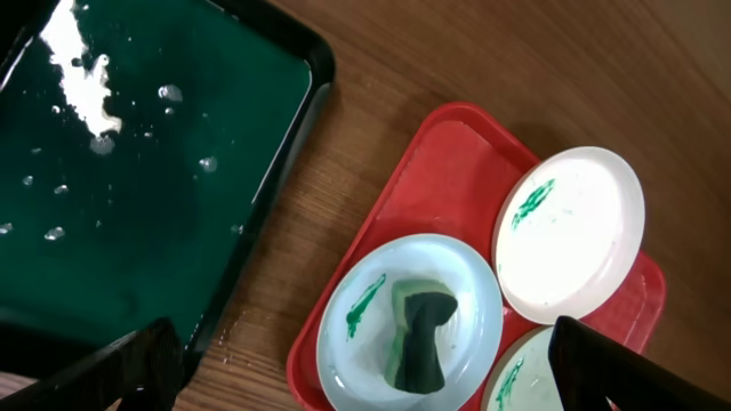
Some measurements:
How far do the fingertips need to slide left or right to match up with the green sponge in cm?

5.0 cm right

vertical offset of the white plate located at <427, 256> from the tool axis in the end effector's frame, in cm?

11.9 cm down

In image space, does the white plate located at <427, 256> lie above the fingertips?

yes

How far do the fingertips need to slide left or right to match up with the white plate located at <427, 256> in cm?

5.7 cm right

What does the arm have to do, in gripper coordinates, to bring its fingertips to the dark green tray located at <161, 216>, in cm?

14.6 cm left; 5.0 cm down; 16.3 cm forward

